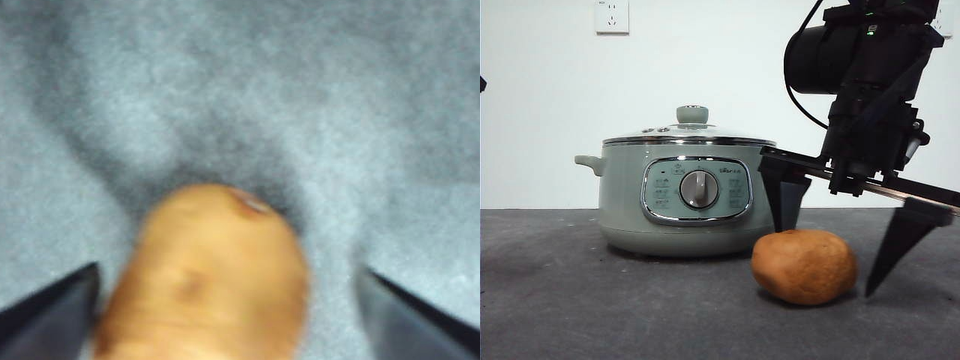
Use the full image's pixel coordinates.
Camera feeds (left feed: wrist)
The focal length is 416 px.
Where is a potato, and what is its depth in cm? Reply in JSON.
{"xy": [203, 294], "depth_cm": 10.4}
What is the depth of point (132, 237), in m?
0.159
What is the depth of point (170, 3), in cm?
12.1
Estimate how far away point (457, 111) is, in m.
0.116
